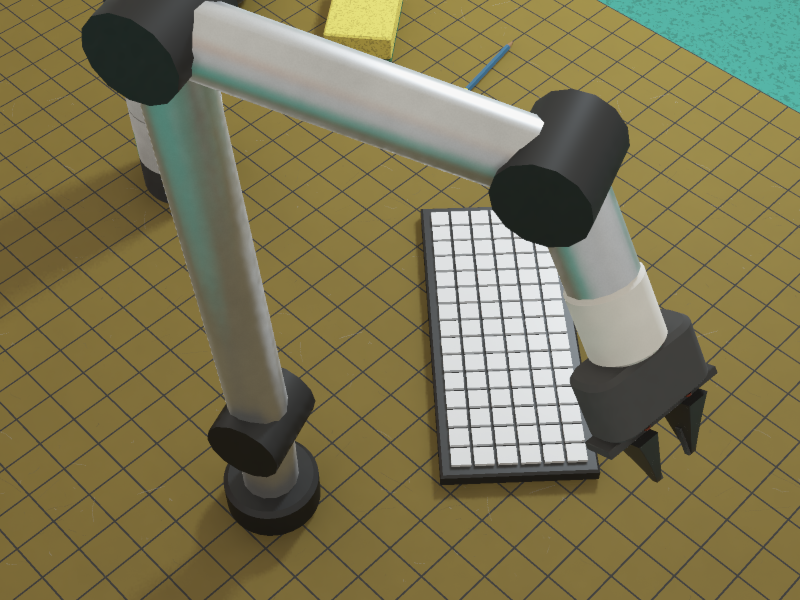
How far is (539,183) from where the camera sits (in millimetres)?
626

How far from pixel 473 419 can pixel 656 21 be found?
1705mm

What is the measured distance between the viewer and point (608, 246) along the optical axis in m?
0.66

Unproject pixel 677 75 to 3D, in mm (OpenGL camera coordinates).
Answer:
(299, 242, -1332)

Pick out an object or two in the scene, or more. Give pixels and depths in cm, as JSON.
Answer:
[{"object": "pencil", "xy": [489, 66], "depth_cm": 133.2}]

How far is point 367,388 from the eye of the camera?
42.18 inches

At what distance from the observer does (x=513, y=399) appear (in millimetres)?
1046

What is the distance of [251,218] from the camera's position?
1.20m

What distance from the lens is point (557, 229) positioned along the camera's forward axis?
0.65 m

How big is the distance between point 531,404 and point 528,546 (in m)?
0.13

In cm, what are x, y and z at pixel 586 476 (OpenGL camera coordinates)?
(15.2, -14.4, -100.6)

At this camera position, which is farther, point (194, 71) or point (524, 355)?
point (524, 355)

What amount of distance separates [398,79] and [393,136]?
0.03 meters

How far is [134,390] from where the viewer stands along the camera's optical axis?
1.07m

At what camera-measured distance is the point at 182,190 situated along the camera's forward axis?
0.71 meters

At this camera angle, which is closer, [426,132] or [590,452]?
[426,132]

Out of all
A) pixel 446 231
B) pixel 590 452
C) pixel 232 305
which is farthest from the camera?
pixel 446 231

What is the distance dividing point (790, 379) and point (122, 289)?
1.988 feet
